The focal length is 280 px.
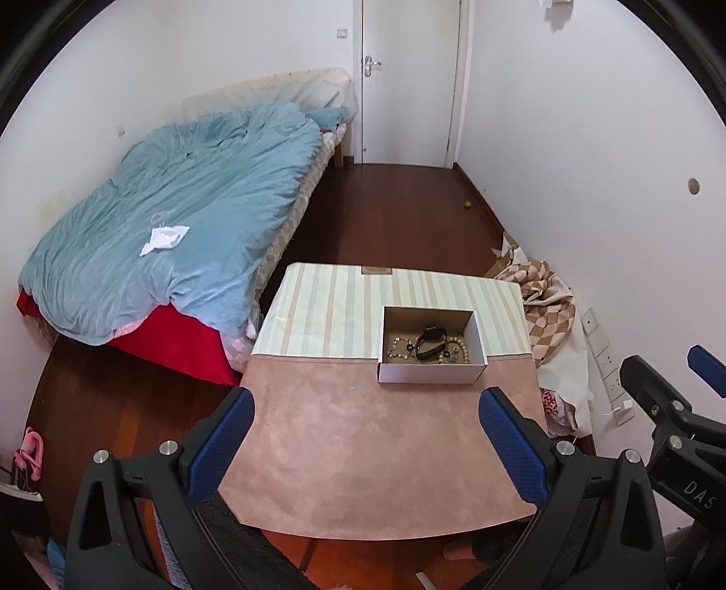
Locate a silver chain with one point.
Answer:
(399,348)

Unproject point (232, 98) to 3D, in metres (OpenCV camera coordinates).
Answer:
(-1.146, -1.808, 1.691)

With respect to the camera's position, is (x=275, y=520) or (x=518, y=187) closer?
(x=275, y=520)

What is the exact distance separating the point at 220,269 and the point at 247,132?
5.004 ft

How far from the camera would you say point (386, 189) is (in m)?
1.99

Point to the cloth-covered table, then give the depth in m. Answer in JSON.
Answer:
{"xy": [372, 454], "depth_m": 0.398}

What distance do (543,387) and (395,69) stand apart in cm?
244.7

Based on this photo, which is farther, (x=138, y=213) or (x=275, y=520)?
(x=138, y=213)

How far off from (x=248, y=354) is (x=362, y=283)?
0.33 m

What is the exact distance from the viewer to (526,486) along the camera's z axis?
0.213 feet

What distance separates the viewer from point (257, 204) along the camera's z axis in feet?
2.21

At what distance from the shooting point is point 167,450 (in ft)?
0.20

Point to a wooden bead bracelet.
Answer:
[461,350]

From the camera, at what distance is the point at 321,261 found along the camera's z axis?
1404 mm

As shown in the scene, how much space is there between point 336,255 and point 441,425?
1148 millimetres

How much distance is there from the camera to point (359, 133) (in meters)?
2.15

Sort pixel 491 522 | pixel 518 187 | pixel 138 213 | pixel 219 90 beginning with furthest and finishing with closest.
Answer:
pixel 219 90 > pixel 518 187 > pixel 138 213 > pixel 491 522

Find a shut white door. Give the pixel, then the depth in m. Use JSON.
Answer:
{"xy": [409, 82], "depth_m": 1.759}

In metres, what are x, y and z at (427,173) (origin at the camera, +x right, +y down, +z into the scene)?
(0.565, -1.210, 2.256)

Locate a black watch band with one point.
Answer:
[430,345]

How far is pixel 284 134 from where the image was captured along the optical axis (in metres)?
1.19

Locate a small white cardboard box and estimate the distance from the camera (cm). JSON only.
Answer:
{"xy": [431, 376], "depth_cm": 45.4}

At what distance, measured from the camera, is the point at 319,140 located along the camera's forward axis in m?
1.23
